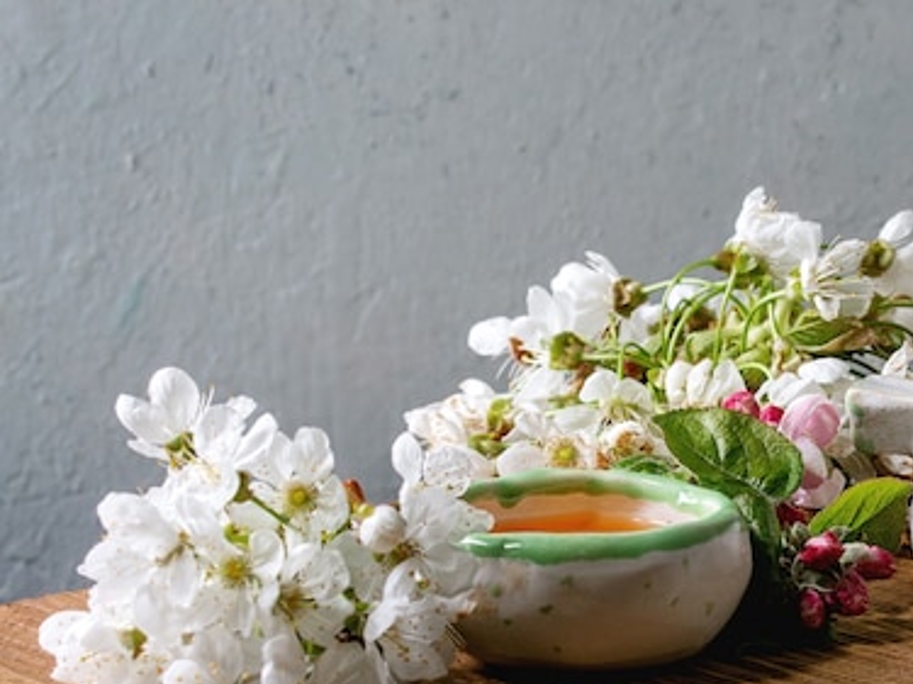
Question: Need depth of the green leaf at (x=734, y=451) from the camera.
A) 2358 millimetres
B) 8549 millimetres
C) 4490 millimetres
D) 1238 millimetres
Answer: D

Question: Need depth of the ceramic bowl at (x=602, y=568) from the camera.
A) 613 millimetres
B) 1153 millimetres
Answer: B

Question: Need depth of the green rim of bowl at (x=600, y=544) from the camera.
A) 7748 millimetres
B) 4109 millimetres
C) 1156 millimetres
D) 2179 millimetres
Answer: C

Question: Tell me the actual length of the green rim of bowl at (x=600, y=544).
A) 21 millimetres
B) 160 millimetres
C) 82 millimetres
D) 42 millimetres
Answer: C

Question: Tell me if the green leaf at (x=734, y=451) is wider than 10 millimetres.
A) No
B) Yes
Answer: B

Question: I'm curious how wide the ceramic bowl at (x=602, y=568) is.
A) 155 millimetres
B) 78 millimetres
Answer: B

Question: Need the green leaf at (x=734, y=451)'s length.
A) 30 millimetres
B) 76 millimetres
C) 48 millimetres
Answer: C

